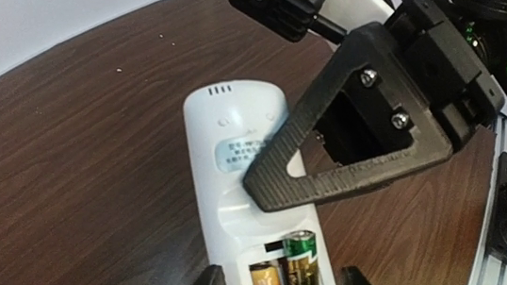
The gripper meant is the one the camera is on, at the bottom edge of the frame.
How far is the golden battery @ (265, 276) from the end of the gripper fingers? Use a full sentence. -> The distance from the fingertips to the golden battery @ (265, 276) is 9 mm.
